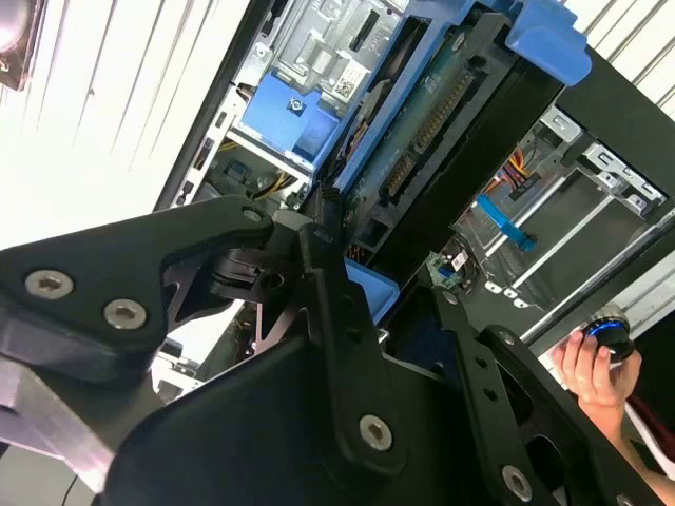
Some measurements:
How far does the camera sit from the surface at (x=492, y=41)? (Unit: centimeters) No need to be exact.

approximately 10 centimeters

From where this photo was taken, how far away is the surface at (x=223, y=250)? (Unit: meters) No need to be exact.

approximately 0.10 meters

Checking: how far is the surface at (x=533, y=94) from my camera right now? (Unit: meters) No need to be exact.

approximately 0.10 meters

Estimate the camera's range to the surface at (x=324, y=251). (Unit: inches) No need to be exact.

approximately 4 inches

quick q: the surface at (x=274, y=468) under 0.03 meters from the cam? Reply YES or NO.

NO

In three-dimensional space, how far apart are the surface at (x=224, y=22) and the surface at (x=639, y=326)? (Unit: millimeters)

approximately 665 millimeters

